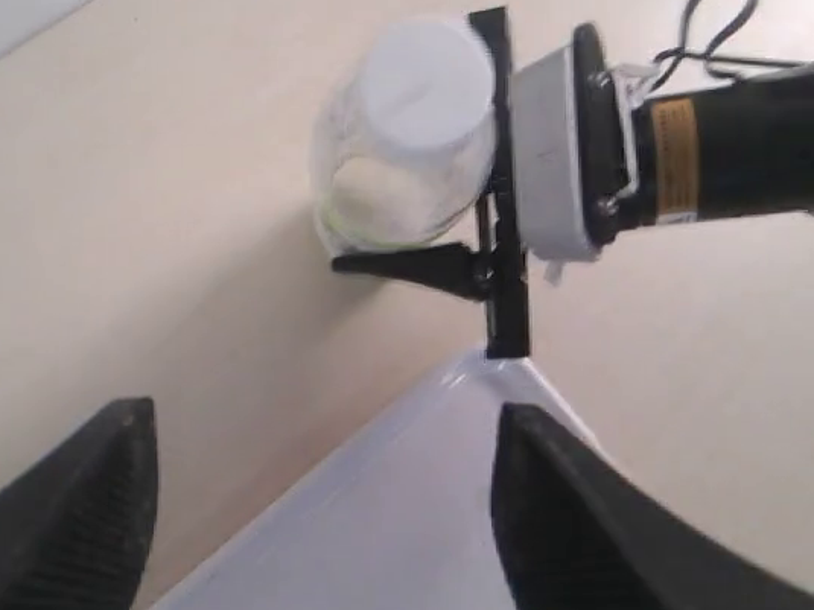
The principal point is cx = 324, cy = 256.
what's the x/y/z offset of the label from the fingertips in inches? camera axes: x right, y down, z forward (5.4, -3.5, 7.1)
